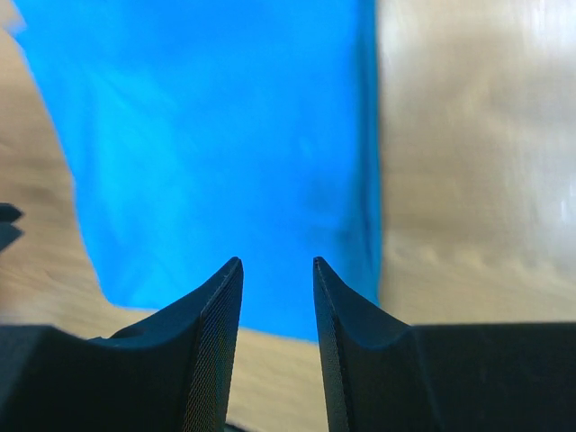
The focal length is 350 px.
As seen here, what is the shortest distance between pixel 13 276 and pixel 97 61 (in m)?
0.304

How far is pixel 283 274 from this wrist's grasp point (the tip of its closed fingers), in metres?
0.051

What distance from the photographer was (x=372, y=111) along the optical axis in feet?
0.505

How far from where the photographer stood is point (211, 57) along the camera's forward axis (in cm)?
17.2

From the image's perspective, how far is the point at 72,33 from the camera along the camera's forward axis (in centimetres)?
20.9

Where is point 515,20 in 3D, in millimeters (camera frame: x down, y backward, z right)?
(-70, -123, 79)

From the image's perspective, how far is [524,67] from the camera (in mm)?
127

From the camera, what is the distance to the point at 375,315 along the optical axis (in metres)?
0.085

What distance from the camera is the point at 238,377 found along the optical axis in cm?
27.4

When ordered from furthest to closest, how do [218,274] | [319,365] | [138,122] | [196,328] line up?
[319,365] → [138,122] → [218,274] → [196,328]

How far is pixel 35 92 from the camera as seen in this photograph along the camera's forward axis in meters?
0.250

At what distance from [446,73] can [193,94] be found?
12.2 centimetres

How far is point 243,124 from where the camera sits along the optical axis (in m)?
0.176

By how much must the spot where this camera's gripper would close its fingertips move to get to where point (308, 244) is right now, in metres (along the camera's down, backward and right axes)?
(-0.006, -0.036, 0.015)

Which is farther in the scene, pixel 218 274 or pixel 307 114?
pixel 307 114

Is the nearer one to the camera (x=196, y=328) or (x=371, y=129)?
(x=196, y=328)

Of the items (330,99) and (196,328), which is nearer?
(196,328)

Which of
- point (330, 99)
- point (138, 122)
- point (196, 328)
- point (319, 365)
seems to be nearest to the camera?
point (196, 328)

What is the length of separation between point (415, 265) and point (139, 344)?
5.68 inches

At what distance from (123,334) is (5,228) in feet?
0.711

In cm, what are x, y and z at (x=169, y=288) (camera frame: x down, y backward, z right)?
(4.9, -24.3, -8.3)

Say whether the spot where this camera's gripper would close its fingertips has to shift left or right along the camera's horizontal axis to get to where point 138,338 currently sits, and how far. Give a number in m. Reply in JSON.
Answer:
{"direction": "left", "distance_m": 0.023}

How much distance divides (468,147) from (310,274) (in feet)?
0.323

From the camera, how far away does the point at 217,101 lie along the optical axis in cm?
17.9

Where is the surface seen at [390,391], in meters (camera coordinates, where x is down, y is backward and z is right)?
(0.023, -0.046, 0.013)

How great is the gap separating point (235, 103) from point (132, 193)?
100 mm

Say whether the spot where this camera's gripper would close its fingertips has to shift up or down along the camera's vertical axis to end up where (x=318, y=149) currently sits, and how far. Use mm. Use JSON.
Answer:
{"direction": "up", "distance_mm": 51}
